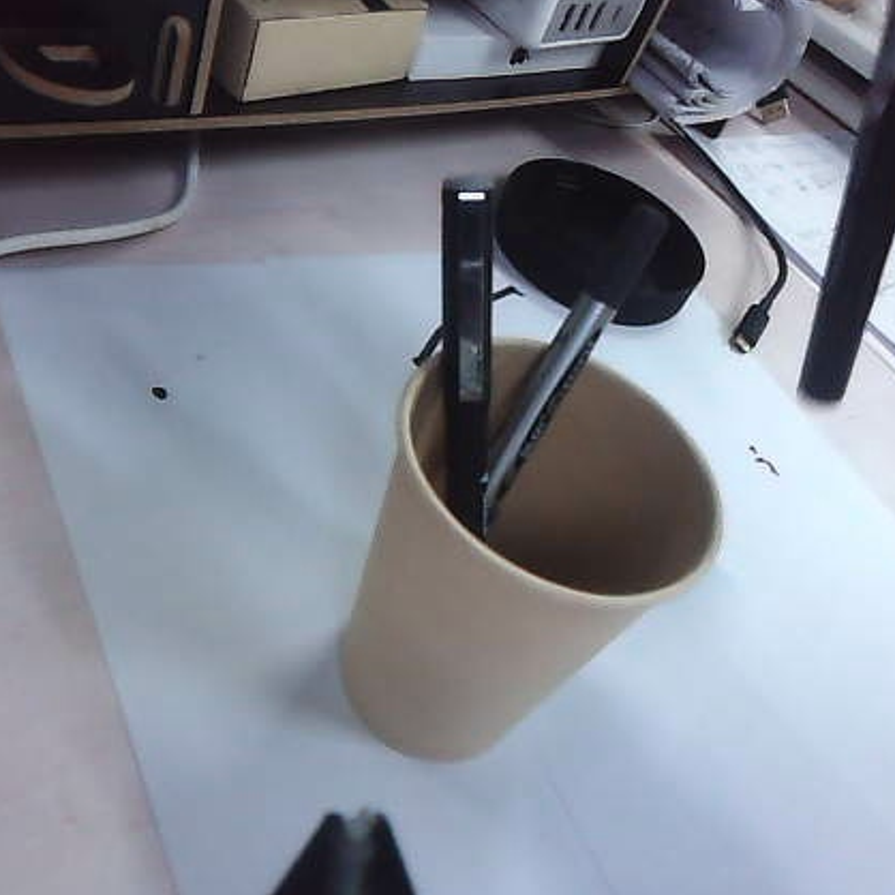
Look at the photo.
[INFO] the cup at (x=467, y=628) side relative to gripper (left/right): right
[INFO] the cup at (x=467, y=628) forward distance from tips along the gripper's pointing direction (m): 0.096
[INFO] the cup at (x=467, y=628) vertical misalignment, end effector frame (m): 0.051 down
